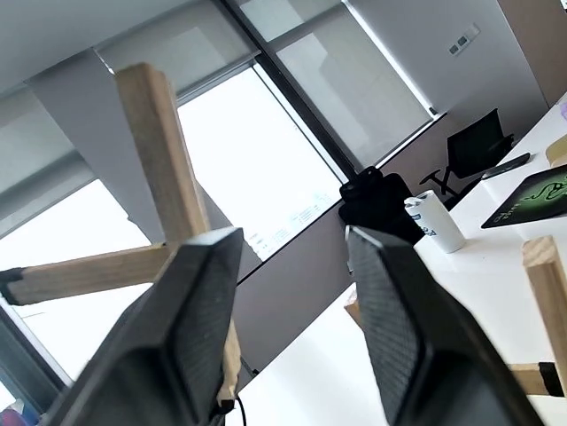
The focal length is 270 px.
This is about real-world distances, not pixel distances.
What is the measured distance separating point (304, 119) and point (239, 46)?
0.740m

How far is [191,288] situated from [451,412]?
0.061m

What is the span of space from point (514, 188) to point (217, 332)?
1038mm

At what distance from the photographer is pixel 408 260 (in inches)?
2.80

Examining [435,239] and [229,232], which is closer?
[229,232]

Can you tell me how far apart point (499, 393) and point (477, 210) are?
3.269ft

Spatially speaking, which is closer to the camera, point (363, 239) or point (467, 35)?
point (363, 239)

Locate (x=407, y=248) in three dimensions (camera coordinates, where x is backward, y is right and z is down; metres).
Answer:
(-0.075, 0.033, 0.006)

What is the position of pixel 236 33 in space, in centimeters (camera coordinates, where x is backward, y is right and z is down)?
(-210.1, -41.2, -149.7)

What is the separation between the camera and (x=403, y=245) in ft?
0.251

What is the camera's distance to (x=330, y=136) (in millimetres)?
2206

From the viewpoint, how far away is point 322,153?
2.185 meters

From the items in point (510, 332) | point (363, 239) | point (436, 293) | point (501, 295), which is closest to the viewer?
point (436, 293)

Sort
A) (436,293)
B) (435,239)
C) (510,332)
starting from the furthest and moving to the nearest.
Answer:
1. (435,239)
2. (510,332)
3. (436,293)

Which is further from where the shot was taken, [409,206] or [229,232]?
[409,206]

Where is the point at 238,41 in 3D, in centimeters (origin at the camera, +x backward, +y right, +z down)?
(-209.9, -39.1, -143.3)

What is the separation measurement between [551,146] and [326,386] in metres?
0.913

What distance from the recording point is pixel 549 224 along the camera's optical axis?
0.573m

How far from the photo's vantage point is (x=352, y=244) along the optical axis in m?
0.096

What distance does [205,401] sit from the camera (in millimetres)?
71

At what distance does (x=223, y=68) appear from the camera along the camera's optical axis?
203.6 cm

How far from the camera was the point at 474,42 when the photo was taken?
187.2cm

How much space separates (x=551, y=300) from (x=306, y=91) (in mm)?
2362
